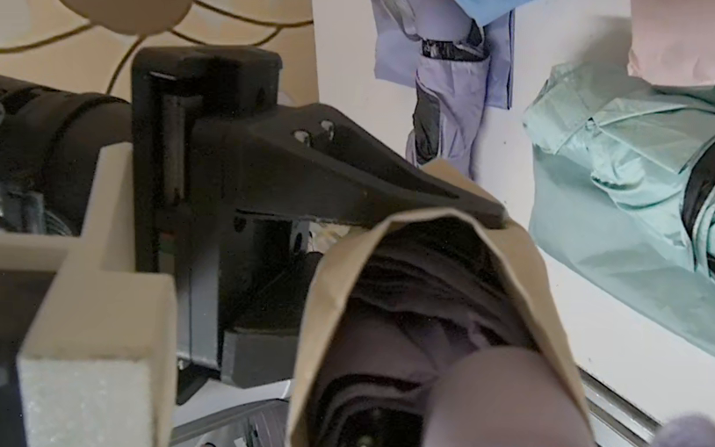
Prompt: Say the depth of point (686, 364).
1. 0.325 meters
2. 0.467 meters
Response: 1

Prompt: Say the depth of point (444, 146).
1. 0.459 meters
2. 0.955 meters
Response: 1

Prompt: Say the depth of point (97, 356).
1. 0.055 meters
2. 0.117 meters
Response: 2

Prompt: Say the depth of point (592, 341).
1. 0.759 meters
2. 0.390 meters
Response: 2

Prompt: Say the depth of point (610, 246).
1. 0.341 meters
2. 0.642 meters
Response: 1

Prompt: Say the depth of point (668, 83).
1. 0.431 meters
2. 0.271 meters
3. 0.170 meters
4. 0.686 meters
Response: 2

